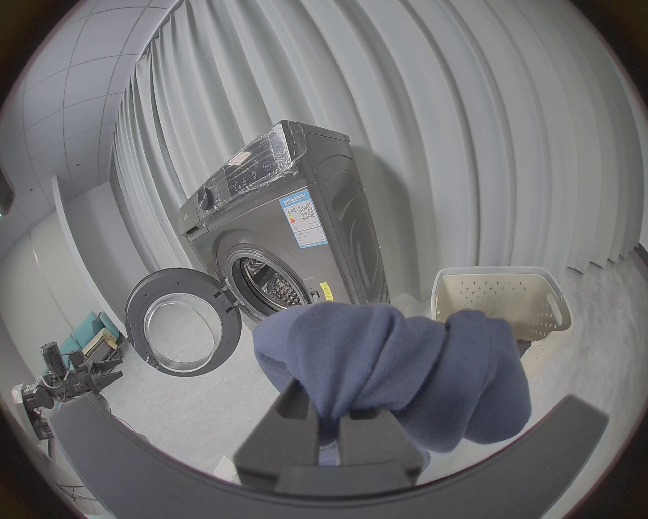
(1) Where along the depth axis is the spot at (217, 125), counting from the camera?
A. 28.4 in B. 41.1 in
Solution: A.
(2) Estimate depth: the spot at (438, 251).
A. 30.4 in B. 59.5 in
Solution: A.
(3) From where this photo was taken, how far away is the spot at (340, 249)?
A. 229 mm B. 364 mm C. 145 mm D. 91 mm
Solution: B.
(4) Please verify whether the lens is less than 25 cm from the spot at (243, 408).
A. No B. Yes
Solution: A.
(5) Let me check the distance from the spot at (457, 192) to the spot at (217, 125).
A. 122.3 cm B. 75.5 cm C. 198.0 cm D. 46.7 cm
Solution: A.
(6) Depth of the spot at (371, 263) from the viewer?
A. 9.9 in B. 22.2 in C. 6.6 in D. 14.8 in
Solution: B.
